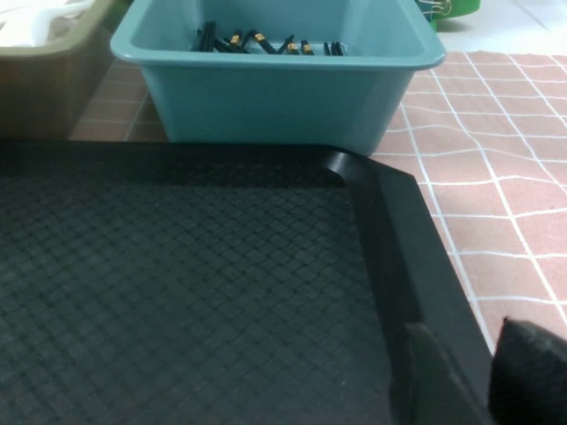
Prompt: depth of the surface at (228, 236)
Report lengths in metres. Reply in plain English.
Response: In camera coordinates, the surface at (228, 236) has a depth of 0.349 m.

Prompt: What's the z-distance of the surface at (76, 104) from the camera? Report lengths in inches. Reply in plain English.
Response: The distance from the camera to the surface at (76, 104) is 17.3 in.

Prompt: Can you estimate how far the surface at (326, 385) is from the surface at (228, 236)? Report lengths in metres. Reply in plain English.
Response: The straight-line distance between the surface at (228, 236) and the surface at (326, 385) is 0.123 m.

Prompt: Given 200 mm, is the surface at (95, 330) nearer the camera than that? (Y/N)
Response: N

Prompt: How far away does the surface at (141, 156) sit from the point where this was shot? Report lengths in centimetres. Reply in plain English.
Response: In camera coordinates, the surface at (141, 156) has a depth of 40.9 cm.

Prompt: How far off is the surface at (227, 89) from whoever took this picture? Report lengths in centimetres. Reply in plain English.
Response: The estimated depth of the surface at (227, 89) from the camera is 38.2 cm.

